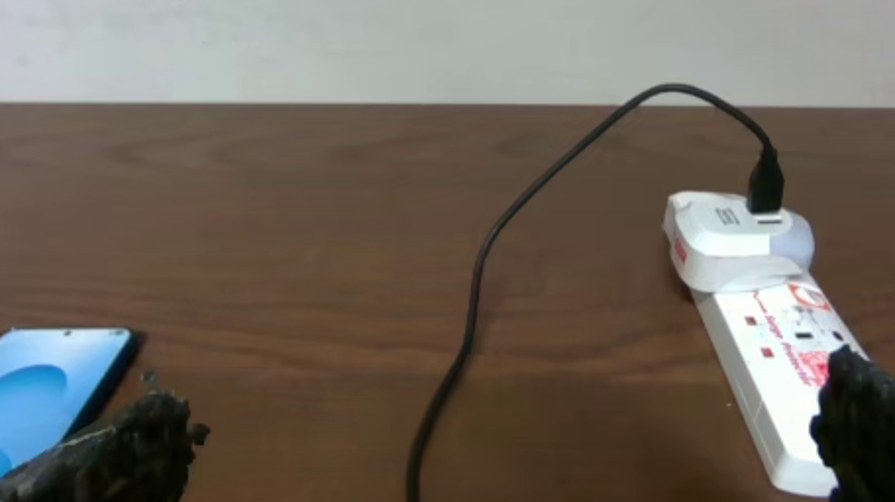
As seen in the frame, should the narrow white power strip socket be carried up or down to reach the phone?
Down
Would the black plug need to move right or left in this photo to end up aligned with the gripper?
Left
If the robot picked up the black plug, which horizontal direction would it need to carry it to reach the phone?
Left
in the picture, is the phone down or up relative to the black plug?
Down
gripper right or left of the narrow white power strip socket?
Left
